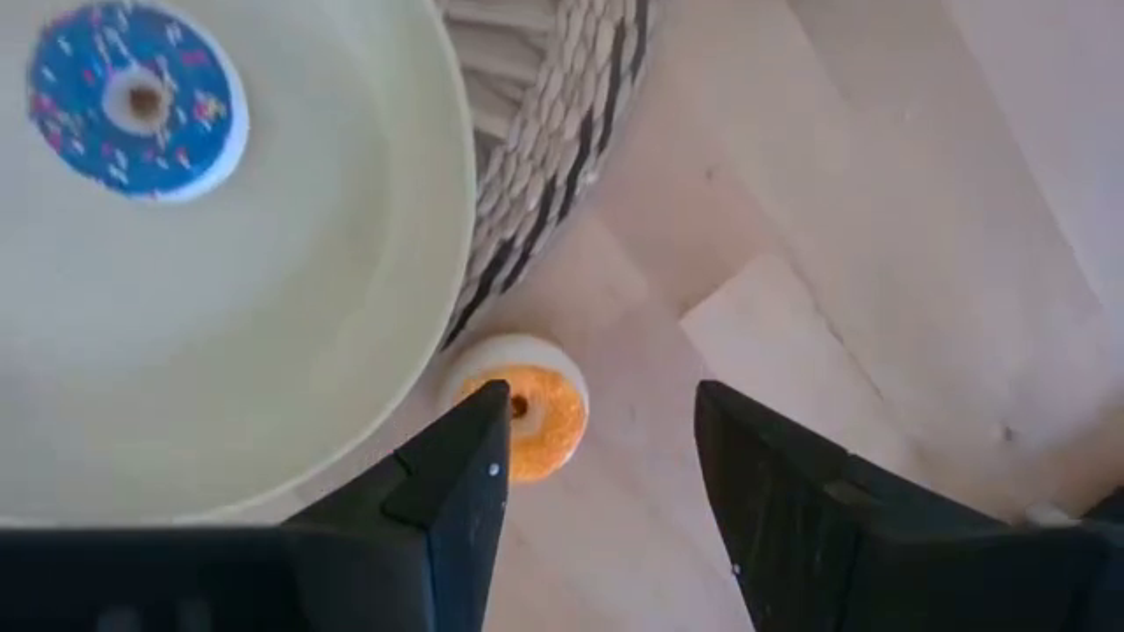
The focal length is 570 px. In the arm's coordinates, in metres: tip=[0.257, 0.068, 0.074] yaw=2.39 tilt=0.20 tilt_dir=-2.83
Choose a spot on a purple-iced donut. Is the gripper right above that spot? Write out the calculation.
Purple-iced donut: pixel (136, 100)
Spot straight below the gripper: (567, 317)
Error right in the image ~ -0.117 m
Error up in the image ~ 0.065 m
Image right, in the arm's axes = (cos(yaw), sin(yaw)) = (cos(2.39), sin(2.39)) = (-0.731, 0.683)
Image up, in the arm's axes = (-sin(yaw), cos(yaw)) = (-0.683, -0.731)
Move = error right * image right + error up * image up = -0.117 * (-0.731, 0.683) + 0.065 * (-0.683, -0.731) = (0.041, -0.127) m
New position = tip + move = (0.257, 0.068) + (0.041, -0.127) = (0.298, -0.059) m
Distance to move = sqrt(0.041**2 + (-0.127)**2) = 0.133 m
Lined up (within 0.02 m)? 0.133 >= 0.02, so no
